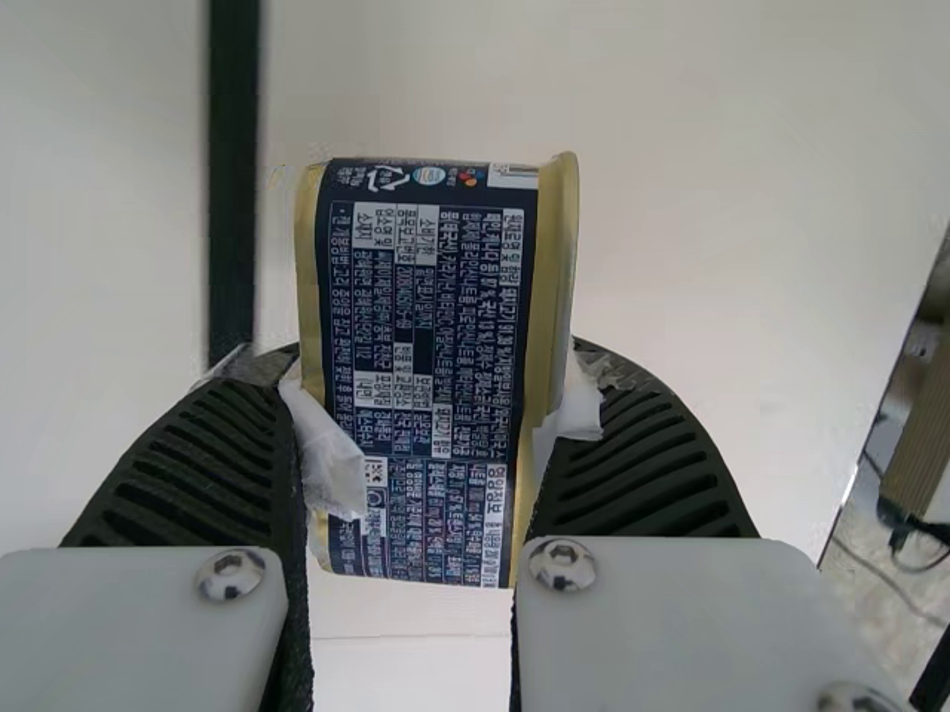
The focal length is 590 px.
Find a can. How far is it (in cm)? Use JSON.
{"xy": [437, 263], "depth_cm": 9.5}
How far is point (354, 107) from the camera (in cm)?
20.2
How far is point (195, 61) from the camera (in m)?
0.19
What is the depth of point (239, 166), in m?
0.20
